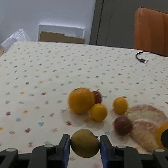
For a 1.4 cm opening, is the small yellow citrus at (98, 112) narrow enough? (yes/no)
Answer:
no
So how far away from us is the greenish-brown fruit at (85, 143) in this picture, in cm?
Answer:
13.5 cm
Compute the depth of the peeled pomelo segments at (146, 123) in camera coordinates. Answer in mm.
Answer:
229 mm
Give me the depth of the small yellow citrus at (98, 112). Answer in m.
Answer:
0.239 m
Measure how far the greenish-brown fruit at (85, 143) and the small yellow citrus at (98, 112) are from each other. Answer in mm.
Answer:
107 mm
